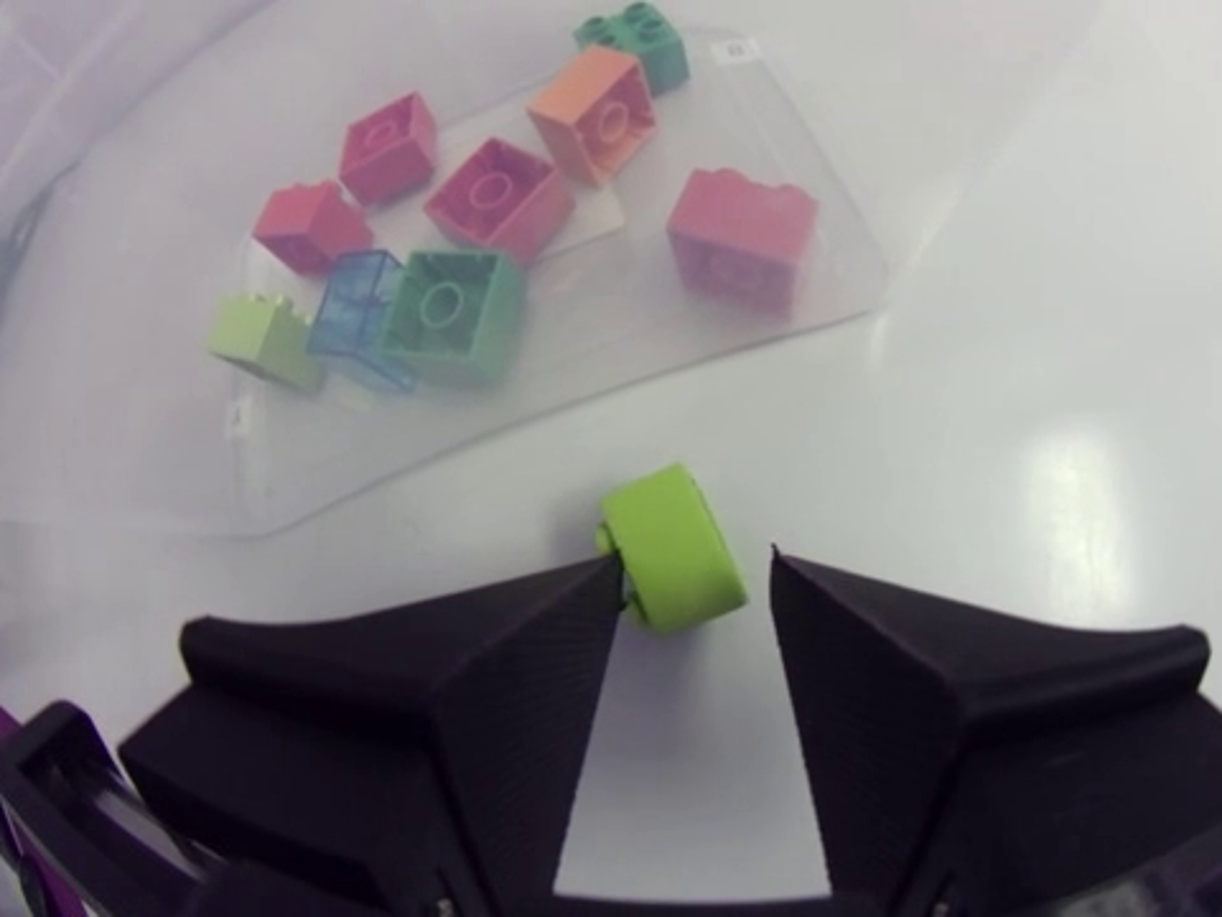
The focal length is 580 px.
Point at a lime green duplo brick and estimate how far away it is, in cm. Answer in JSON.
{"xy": [658, 531], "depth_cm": 10.3}
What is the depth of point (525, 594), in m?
0.073
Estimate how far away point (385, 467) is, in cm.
15.5
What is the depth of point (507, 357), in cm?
15.7
